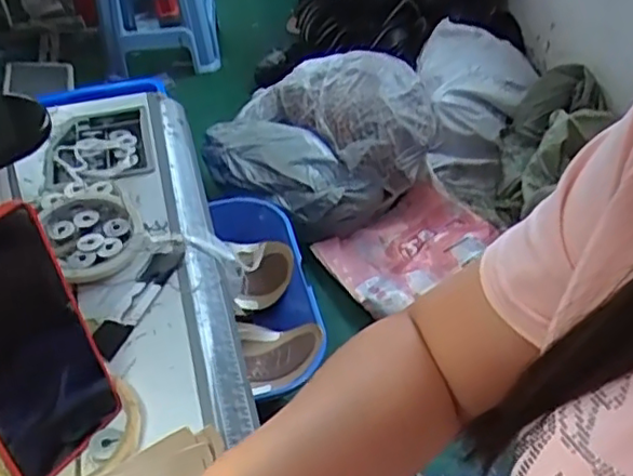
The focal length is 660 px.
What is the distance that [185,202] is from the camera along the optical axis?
616 millimetres

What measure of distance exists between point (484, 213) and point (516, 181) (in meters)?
0.105

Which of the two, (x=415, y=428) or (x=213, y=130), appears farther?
(x=213, y=130)

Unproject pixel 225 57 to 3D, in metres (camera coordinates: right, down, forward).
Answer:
(-0.314, -0.618, 2.278)

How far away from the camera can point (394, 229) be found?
1570 mm

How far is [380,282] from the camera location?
1452mm

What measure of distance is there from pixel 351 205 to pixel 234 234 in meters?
0.278

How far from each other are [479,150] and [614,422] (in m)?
1.414

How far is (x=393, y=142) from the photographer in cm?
149.4

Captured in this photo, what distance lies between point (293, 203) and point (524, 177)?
52.2cm

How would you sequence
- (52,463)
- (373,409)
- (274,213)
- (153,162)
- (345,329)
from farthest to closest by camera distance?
(274,213) > (345,329) > (153,162) > (52,463) > (373,409)

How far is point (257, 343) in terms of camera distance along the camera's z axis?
4.336 ft

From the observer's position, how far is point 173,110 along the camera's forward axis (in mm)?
721

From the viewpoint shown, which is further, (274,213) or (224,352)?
(274,213)

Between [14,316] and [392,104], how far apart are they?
3.657 feet

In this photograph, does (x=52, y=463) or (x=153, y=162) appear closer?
(x=52, y=463)

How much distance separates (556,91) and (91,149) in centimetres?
123.7

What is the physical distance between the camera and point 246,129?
1.615 meters

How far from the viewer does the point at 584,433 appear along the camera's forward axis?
25.0 centimetres

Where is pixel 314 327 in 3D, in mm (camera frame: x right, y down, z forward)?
(-3, 171, 1272)

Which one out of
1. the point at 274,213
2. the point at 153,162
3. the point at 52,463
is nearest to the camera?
the point at 52,463

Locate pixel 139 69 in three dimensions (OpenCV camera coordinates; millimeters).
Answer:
(-534, -508, 2004)

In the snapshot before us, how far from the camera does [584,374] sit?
0.836 feet
